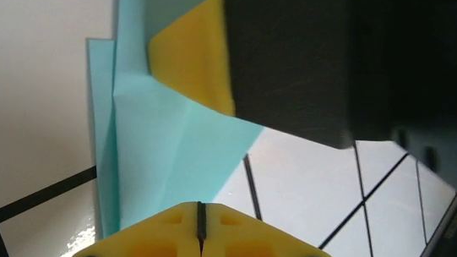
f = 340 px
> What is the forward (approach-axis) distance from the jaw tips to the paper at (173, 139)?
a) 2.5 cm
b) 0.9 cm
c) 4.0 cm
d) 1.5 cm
c
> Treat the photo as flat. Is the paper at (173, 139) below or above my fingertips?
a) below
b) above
b
